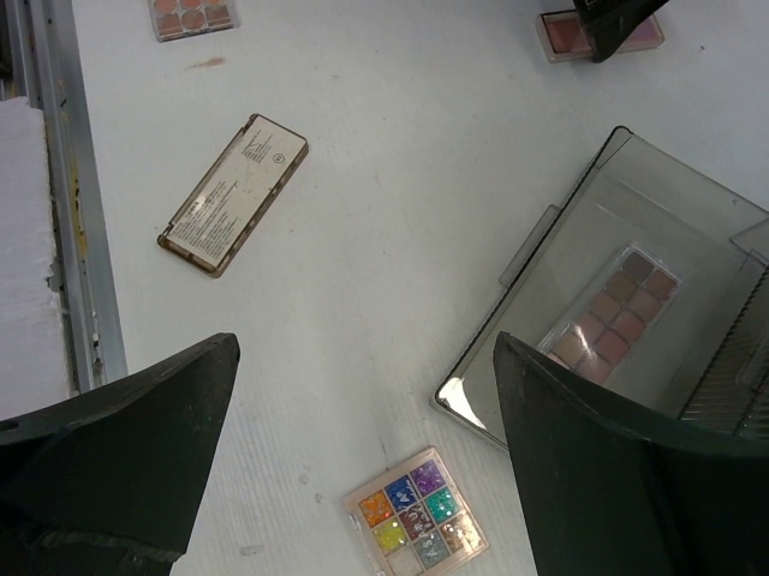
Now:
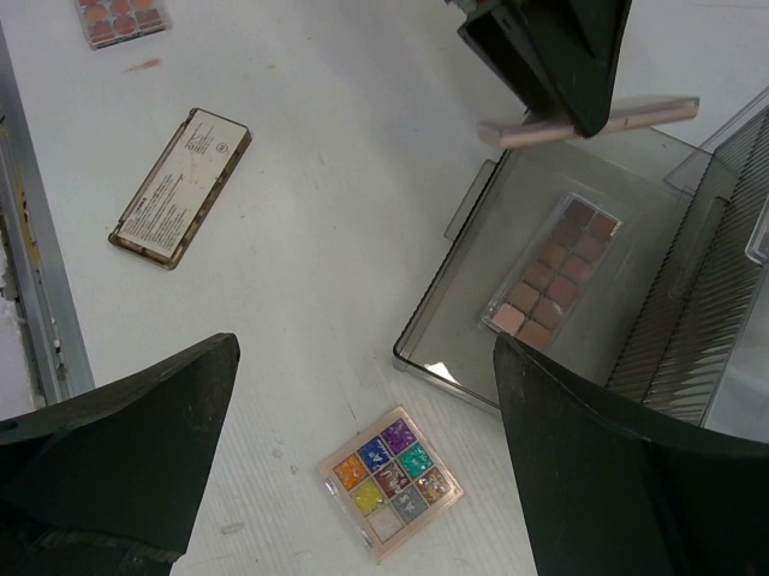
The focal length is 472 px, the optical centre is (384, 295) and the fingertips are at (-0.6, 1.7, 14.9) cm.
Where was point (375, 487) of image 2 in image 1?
[399, 527]
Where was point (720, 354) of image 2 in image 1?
out of view
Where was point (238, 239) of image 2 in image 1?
[285, 254]
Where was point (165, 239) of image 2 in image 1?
[213, 247]
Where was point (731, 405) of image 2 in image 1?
out of view
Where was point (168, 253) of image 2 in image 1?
[215, 262]
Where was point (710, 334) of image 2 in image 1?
out of view
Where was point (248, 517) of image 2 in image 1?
[268, 541]
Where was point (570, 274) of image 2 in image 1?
[621, 331]
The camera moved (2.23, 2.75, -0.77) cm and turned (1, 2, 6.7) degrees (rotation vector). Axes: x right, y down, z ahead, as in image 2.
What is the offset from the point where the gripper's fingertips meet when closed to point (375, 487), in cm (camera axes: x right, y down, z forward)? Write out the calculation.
Same point in image 1: (399, 527)
Lens distortion: small
Corrected for the turn = (399, 527) rotated by (-1, -2, -6.7) degrees = (410, 535)
Shift in y = 535 - 487 = 48 px
Pixels from centre = 535 - 295 = 240 px
Depth = (focal length * move down - pixels from centre * move ahead) / shift = (472 * 2.75 - 240 * (-0.77)) / 48 = (1298 - (-184.8)) / 48 = 1482.8 / 48 = 30.9 cm
Right of the camera = (x - centre x) * depth / focal length = (375 - 384) * 30.9 / 472 = -0.6 cm
Down from the camera = (y - centre y) * depth / focal length = (487 - 295) * 30.9 / 472 = 12.6 cm
Offset = (right, down, depth) - fingertips = (-0.6, 12.6, 30.9) - (-0.6, 1.7, 14.9) = (0.0, 10.9, 16.0) cm
If I closed now, would that point be between the fingertips? no
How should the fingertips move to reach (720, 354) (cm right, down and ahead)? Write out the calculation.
Same point in image 1: out of view, so can't triangulate
Depth by eye: about 19.0 cm
Right of the camera: about 13.7 cm
Down from the camera: about 2.4 cm
Offset = (right, down, depth) - fingertips = (13.7, 2.4, 19.0) - (-0.6, 1.7, 14.9) = (14.3, 0.7, 4.1) cm
If I closed now, would that point be between the fingertips? no
